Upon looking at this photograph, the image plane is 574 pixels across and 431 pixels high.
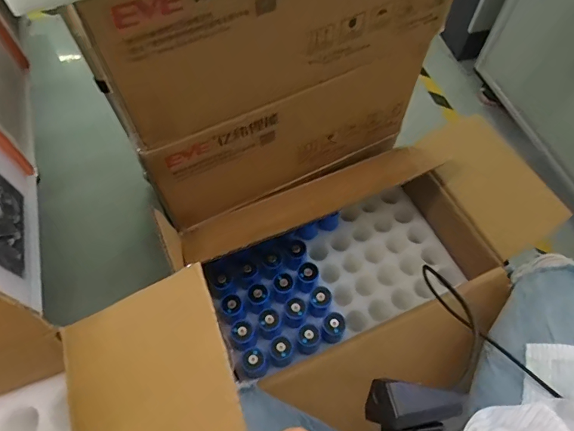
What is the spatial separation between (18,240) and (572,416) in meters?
0.50

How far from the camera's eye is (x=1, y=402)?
45.4cm

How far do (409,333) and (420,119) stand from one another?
3.268ft

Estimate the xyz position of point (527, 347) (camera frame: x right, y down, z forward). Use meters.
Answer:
(0.305, 0.168, 0.537)

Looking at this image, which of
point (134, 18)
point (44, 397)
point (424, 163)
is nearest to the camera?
point (134, 18)

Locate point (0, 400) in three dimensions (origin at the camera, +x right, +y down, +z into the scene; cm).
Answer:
(-30.9, 19.9, 45.5)

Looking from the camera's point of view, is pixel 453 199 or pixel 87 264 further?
pixel 87 264

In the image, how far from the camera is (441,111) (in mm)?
1353

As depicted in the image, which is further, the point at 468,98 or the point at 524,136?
the point at 468,98

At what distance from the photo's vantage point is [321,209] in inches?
38.56

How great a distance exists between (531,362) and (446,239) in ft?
1.12

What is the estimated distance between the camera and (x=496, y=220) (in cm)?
67.6

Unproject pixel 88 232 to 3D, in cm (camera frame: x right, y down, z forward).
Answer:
(-70.5, 6.0, 150.0)

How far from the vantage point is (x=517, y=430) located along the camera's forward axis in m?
0.30

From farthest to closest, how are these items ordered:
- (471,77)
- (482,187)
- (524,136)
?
(471,77), (524,136), (482,187)

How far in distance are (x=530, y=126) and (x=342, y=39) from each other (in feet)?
2.96

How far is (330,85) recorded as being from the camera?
0.67 metres

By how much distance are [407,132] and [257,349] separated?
1.05 meters

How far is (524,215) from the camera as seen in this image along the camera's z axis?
607 millimetres

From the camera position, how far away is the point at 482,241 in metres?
0.74

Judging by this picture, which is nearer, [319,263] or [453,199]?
[453,199]

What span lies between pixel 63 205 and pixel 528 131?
1.48m

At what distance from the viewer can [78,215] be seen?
1.46 m
